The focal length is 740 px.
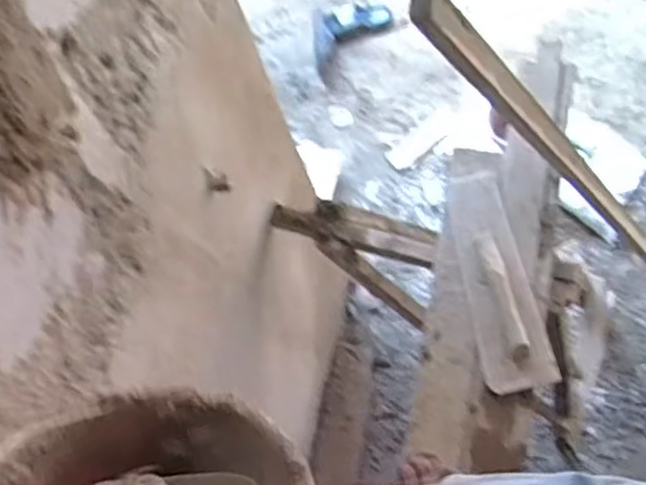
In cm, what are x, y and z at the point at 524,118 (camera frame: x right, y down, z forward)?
(38.4, -23.6, 139.4)

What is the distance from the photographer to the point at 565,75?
5.639 feet

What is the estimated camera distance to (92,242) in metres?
1.005

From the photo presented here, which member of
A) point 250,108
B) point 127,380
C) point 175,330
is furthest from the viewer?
point 250,108

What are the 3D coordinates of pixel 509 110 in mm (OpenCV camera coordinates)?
(341, -241, 1342)

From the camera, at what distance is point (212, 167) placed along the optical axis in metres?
1.323

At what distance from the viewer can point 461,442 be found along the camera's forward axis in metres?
1.513

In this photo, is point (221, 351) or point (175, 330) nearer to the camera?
point (175, 330)

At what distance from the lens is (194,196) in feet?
4.253

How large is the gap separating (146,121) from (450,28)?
44.9 centimetres

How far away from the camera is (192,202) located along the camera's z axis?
1295 mm

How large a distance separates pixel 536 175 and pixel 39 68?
3.711 feet

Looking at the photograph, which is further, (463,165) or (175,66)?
(463,165)

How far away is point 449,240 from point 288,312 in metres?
0.683

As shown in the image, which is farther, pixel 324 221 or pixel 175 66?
pixel 324 221

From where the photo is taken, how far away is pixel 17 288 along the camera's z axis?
2.827 feet

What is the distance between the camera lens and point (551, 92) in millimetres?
1747

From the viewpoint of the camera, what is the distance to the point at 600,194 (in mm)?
1800

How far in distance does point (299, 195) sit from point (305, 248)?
8.20 inches

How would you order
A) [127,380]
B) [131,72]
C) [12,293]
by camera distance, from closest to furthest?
1. [12,293]
2. [131,72]
3. [127,380]

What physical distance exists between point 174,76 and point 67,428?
0.638 m

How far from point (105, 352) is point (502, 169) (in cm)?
97.1

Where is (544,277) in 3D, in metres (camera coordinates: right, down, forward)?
(0.480, 0.074, 1.562)
